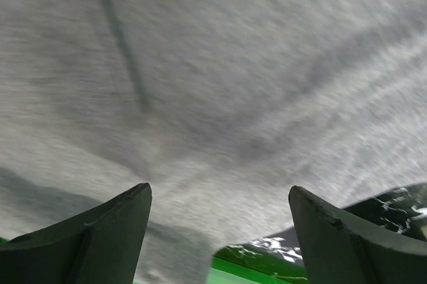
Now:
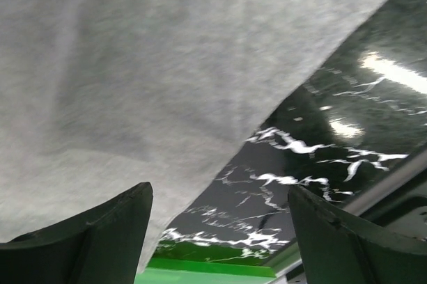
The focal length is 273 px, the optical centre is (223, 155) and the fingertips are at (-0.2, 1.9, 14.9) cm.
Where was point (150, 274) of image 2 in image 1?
[221, 279]
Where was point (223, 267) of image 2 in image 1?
out of view
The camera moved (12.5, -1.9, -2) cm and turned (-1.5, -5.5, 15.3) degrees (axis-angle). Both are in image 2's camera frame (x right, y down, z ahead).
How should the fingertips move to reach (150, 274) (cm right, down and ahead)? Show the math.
In image 1: (221, 279)
Lens distortion: small
Without the rotation = (221, 279) rotated by (1.5, 5.5, -15.3) degrees = (279, 264)
Shift in x = 279 - 150 = 129 px
Pixels from centre = 279 - 223 = 56 px
Depth = (focal length × move right - pixels from centre × move ahead) / shift = (273 × 12.5 - 56 × (-2)) / 129 = (3412.5 - (-112)) / 129 = 3524.5 / 129 = 27.3 cm
Right of the camera ≈ -7.5 cm
Down from the camera ≈ 12.0 cm
From the fingertips = (right, down, depth) - fingertips = (-7.5, 12.0, 27.3) - (-0.2, 1.9, 14.9) = (-7.3, 10.1, 12.4) cm
Would the fingertips close on that exact spot? no
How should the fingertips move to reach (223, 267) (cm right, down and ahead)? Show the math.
In image 1: out of view, so can't triangulate
Estimated depth ≈ 29.4 cm
Right of the camera = (x - centre x) × depth / focal length = (223 - 223) × 29.4 / 273 = 0.0 cm
Down from the camera = (y - centre y) × depth / focal length = (267 - 155) × 29.4 / 273 = 12.1 cm
From the fingertips = (right, down, depth) - fingertips = (0.0, 12.1, 29.4) - (-0.2, 1.9, 14.9) = (0.2, 10.2, 14.5) cm
Would the fingertips close on that exact spot? no
